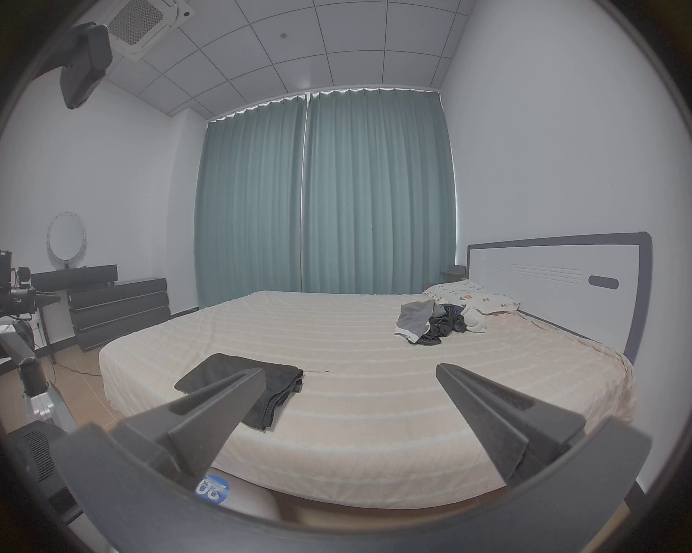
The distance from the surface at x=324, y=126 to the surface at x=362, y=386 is 2.51 m.
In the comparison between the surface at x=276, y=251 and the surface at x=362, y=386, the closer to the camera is the surface at x=362, y=386.
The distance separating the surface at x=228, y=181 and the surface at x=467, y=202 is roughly 2.79 m.
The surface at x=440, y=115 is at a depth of 1.66 m.
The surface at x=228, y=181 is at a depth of 2.02 m.
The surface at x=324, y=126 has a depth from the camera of 1.83 m.
